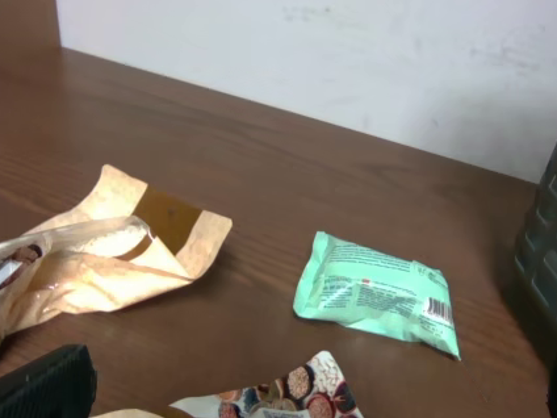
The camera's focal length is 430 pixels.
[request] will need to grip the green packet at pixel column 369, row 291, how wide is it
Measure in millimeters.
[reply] 57 millimeters
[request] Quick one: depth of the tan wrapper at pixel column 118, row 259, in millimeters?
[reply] 275 millimeters
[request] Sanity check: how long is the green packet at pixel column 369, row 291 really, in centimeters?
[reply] 10.9 centimeters
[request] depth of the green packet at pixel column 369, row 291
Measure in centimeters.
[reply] 30.5 centimeters
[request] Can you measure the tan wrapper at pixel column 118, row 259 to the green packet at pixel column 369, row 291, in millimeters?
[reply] 171 millimeters
